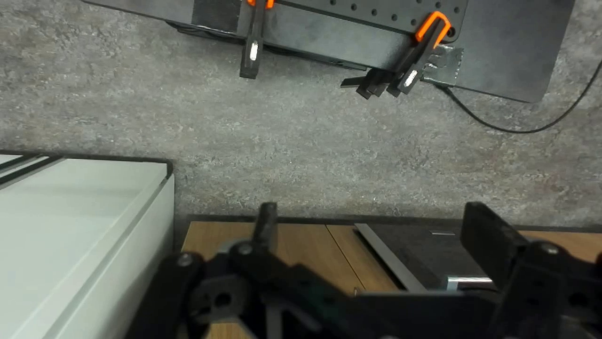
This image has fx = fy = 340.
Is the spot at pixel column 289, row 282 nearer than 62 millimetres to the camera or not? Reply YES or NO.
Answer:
NO
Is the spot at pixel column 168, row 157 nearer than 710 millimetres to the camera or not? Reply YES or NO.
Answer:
NO
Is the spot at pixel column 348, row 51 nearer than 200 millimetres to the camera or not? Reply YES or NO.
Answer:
NO
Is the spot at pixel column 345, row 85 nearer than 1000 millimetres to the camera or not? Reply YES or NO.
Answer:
YES
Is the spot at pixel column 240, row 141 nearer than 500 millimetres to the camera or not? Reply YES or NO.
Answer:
NO
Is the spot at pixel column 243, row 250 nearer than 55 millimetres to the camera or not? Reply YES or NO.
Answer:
NO
